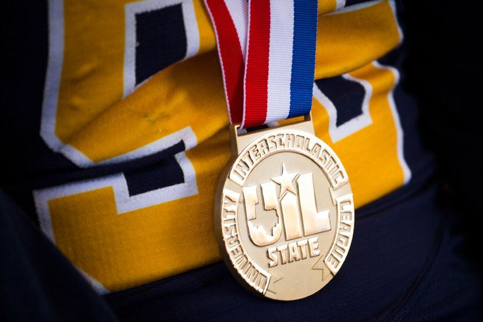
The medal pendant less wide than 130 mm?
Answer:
Yep
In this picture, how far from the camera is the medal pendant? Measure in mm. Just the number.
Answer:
281
